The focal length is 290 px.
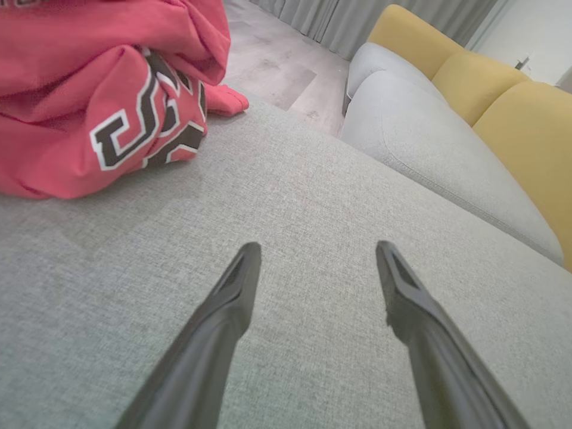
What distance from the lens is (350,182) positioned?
0.292 m

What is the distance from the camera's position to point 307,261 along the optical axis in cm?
18.9

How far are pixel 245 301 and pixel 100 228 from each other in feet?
0.364

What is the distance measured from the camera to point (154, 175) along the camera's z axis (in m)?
0.194

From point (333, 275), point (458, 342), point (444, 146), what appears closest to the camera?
point (458, 342)

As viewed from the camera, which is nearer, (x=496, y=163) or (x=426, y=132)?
(x=426, y=132)

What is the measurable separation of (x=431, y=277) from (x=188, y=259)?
0.185 metres

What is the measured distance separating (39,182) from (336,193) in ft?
0.658

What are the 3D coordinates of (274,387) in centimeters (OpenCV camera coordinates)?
(-0.5, 8.0, 13.2)

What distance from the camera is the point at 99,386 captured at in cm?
11.3

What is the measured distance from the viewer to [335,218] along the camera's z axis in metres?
0.234

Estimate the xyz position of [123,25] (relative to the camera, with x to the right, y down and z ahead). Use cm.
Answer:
(-7.4, -8.7, 14.1)

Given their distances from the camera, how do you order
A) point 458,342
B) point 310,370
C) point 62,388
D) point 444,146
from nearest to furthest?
point 458,342
point 62,388
point 310,370
point 444,146

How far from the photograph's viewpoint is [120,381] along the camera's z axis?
0.116 meters

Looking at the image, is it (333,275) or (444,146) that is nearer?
(333,275)

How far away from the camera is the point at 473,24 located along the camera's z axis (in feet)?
9.226

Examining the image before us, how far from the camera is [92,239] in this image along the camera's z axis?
5.93 inches

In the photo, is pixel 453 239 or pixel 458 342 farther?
pixel 453 239

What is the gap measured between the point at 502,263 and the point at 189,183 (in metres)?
0.330

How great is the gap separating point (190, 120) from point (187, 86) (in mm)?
21

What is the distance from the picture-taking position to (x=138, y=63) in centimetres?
14.1

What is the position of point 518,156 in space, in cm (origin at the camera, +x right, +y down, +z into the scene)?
(87.1, -22.2, 100.6)

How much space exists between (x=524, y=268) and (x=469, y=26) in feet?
11.794
